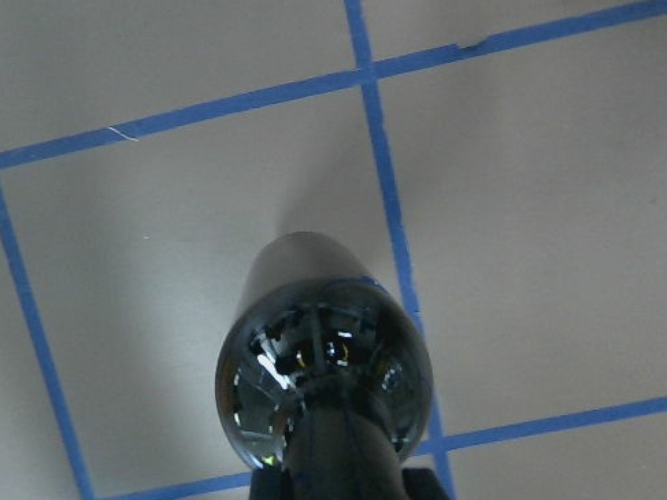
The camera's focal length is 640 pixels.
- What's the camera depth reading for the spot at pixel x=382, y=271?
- 39.9 cm
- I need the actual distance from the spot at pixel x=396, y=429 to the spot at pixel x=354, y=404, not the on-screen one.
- 2.9 cm
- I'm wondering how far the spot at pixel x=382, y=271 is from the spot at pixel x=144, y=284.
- 15.1 cm
